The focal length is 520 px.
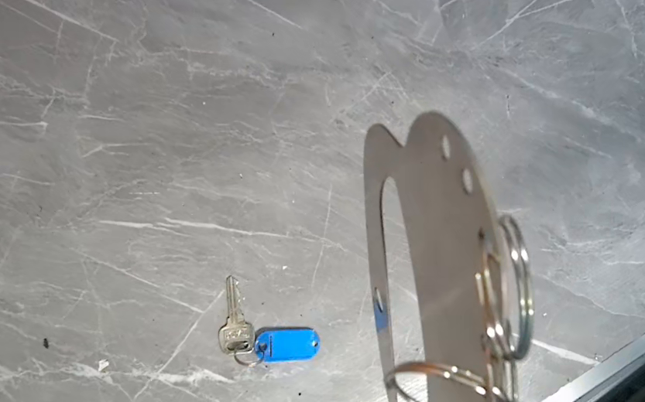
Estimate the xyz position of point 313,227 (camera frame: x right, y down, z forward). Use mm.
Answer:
(-4, 21, 407)

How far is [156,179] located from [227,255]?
0.068m

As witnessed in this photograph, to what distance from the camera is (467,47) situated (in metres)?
0.441

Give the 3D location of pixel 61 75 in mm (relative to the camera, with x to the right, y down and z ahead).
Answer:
(-166, -73, 389)

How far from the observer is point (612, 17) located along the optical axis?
46.9cm

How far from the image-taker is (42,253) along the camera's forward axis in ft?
1.234

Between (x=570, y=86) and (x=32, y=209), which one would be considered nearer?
(x=32, y=209)

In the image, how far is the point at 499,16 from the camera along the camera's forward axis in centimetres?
44.8

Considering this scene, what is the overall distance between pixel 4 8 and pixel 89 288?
0.174m

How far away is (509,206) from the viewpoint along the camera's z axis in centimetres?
43.5

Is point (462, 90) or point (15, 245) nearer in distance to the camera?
point (15, 245)

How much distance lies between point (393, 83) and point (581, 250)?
0.219 meters

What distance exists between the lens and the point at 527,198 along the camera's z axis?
43.9cm

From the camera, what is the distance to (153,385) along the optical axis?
378mm

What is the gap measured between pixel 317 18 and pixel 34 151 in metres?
0.212

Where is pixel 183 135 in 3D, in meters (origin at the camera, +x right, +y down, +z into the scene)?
(-0.094, -0.040, 0.398)

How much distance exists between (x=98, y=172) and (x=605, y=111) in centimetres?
42.0

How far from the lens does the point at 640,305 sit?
17.76 inches

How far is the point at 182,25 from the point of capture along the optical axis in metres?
0.404

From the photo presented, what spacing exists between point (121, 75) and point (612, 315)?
0.442 m
